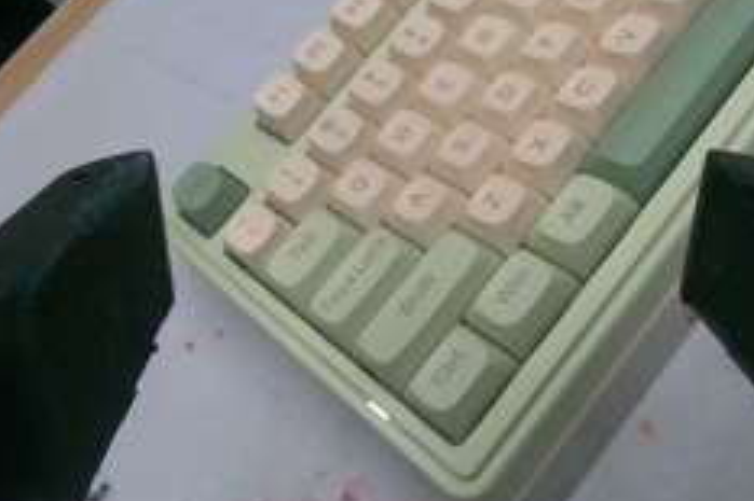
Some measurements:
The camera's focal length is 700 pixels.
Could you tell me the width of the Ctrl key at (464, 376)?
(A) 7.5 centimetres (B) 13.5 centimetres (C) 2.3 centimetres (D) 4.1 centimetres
C
